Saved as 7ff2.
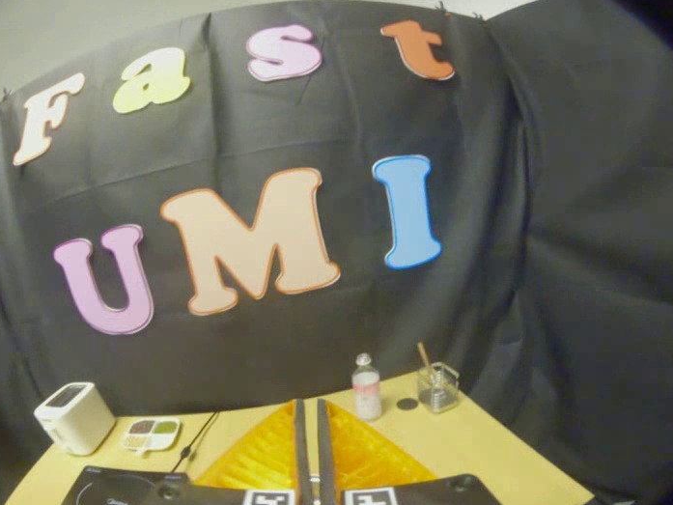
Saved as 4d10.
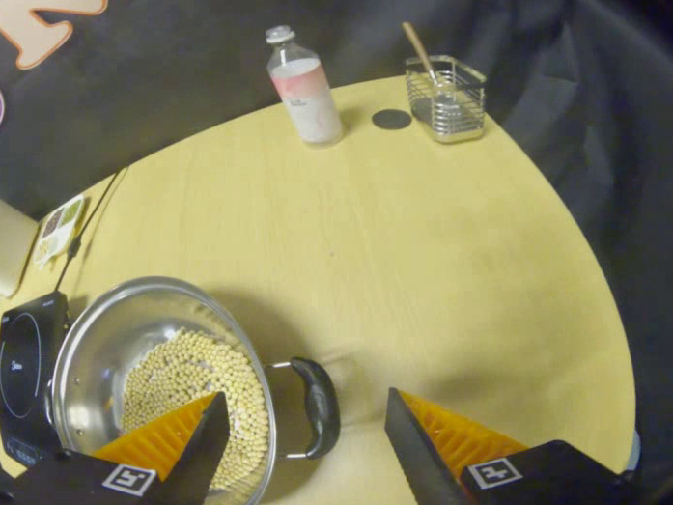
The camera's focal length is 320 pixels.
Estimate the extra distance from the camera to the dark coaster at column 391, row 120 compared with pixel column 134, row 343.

111 mm more distance.

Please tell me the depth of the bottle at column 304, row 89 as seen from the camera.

303 mm from the camera.

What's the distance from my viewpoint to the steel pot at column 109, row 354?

Maybe 264 mm.

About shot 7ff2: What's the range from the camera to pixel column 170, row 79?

Close to 597 mm.

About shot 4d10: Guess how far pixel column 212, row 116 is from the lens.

It's 465 mm away.

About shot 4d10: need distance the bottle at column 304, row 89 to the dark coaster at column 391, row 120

Straight line: 143 mm.

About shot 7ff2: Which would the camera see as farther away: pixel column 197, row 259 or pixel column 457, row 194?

Pixel column 457, row 194 sits farther back.

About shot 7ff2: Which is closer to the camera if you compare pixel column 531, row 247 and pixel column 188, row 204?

The closer one is pixel column 188, row 204.

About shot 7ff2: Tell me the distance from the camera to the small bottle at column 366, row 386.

It's roughly 615 mm from the lens.

